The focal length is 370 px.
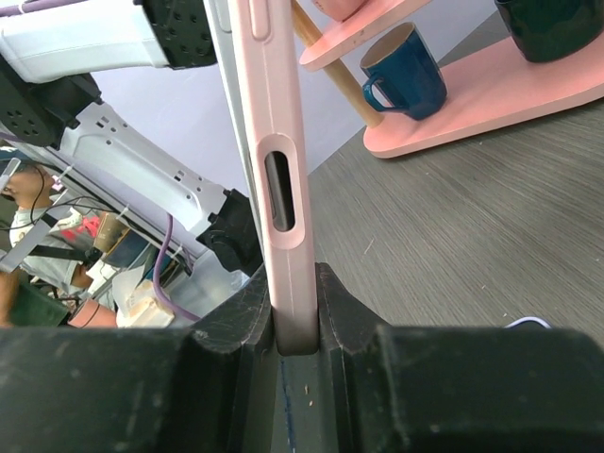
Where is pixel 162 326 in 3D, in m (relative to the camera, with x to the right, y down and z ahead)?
(-0.283, 0.201, 0.739)

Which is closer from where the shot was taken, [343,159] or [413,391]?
[413,391]

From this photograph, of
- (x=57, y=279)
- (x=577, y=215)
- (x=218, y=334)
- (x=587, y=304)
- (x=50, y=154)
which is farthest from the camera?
(x=57, y=279)

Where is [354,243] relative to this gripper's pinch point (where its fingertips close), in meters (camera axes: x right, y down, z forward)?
(0.072, 0.006, 0.353)

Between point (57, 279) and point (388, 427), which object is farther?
point (57, 279)

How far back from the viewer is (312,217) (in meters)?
0.633

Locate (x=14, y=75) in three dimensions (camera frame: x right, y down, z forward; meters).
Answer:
(-0.286, -0.149, 0.362)

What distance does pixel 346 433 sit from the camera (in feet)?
0.197

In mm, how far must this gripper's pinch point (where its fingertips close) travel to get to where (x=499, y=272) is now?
252

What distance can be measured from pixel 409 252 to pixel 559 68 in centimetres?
25.8

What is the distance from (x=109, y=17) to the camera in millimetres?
300

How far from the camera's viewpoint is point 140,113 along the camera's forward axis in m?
0.725

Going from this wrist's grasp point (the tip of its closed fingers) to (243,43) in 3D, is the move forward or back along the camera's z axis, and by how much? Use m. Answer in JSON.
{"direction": "back", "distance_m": 0.073}

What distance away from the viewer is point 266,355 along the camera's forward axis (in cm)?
8.5

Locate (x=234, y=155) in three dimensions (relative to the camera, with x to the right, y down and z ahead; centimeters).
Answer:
(-14.8, -15.2, 79.4)

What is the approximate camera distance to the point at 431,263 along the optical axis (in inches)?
15.23

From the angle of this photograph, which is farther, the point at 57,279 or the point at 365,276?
the point at 57,279

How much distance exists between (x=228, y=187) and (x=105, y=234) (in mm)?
316

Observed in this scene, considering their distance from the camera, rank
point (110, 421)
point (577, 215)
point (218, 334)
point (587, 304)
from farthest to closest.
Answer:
point (577, 215), point (587, 304), point (218, 334), point (110, 421)

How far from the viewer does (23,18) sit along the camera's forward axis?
1.106 feet

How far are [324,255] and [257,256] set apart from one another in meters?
0.096

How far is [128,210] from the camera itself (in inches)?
31.15

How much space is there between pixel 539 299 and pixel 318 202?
0.412m

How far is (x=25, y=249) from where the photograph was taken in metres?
0.722

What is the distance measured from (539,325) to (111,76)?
2.503 ft

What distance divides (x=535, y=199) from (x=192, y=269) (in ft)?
2.379

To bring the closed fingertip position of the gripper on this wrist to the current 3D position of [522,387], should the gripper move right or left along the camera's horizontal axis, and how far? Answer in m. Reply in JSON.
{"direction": "right", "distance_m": 0.021}
